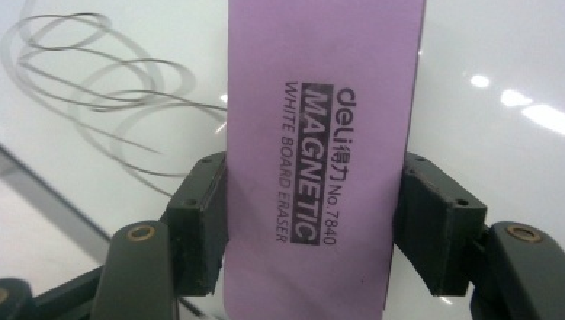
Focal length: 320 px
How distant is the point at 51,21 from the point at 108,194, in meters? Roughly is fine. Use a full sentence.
The distance from the point at 108,194 to the point at 51,21 is 0.10 meters.
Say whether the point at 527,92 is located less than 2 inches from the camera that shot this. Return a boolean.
False
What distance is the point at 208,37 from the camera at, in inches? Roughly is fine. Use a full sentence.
The distance between the lens and the point at 208,37 is 5 inches.
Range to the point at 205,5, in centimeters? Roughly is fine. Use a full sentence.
In camera coordinates, the point at 205,5 has a depth of 14 centimeters.
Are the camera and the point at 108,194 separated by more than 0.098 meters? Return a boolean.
True
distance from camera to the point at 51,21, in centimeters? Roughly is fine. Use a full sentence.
The estimated depth of the point at 51,21 from the camera is 16 centimeters.
